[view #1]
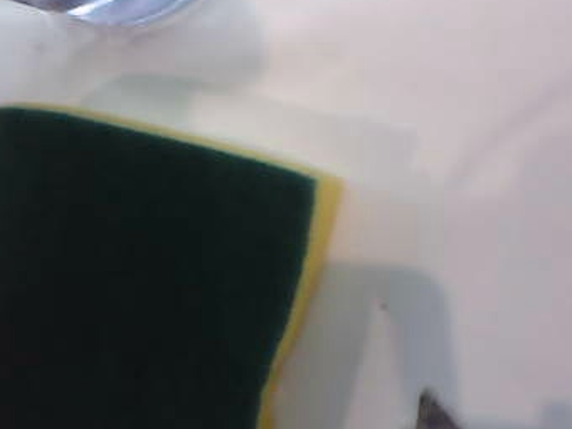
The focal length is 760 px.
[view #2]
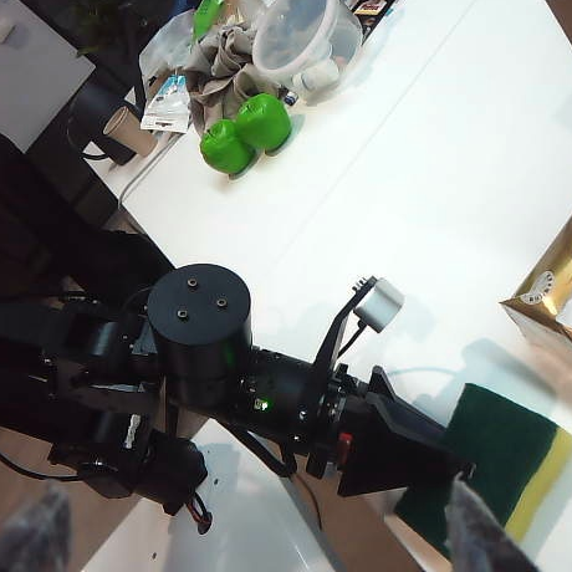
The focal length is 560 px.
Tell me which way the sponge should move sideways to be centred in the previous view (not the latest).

Right.

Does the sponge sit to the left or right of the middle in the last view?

Right.

